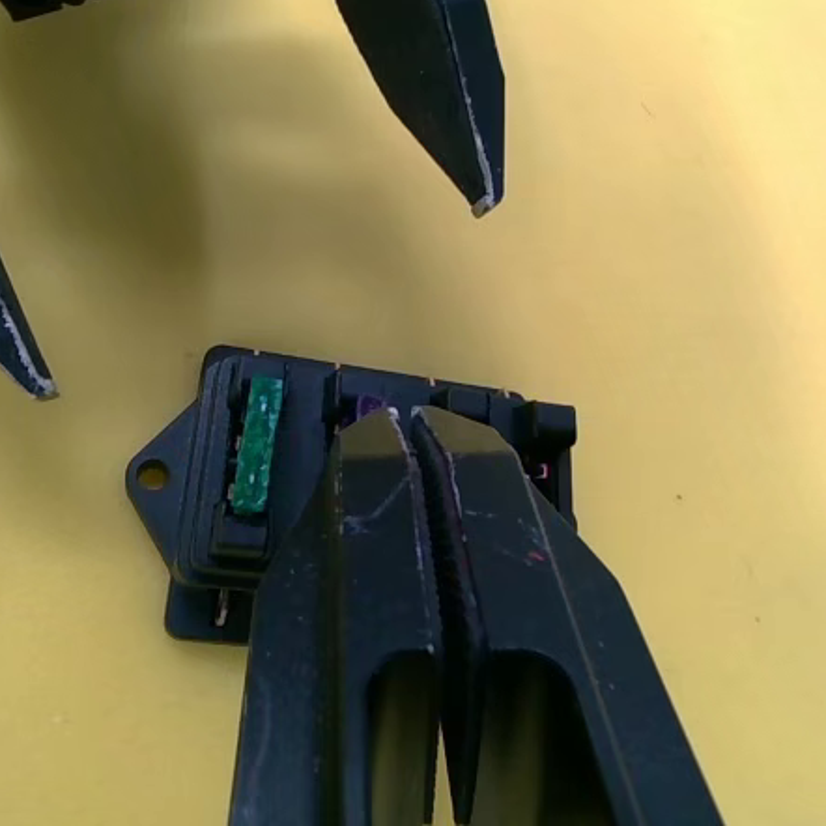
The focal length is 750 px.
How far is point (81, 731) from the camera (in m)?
0.119
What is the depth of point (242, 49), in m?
0.164
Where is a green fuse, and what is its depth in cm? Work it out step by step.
Position in the image: (264, 400)
Endpoints: (247, 513), (267, 379)
Size in pixels = sqrt((267 - 247)**2 + (513 - 379)**2) = 135 px
True size ~ 2.3 cm
Distance = focal length * true size / size in pixels = 750 * 2.3 / 135 = 12.8 cm
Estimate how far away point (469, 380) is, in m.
0.158
